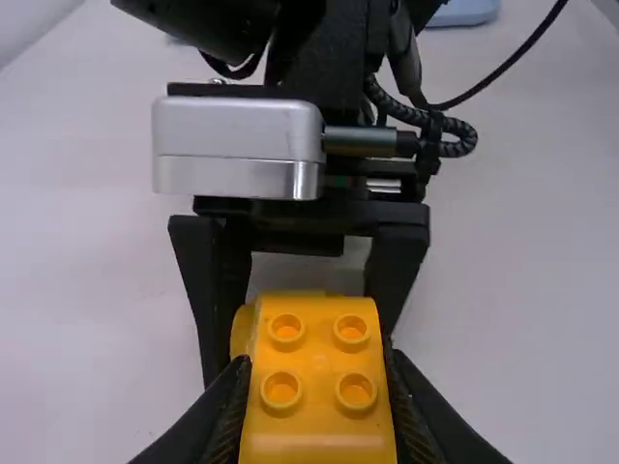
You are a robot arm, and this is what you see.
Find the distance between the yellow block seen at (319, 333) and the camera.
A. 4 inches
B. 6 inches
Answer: A
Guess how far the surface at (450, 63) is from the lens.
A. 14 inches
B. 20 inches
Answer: A
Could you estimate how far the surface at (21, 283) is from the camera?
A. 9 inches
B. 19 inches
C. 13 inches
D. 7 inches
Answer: A
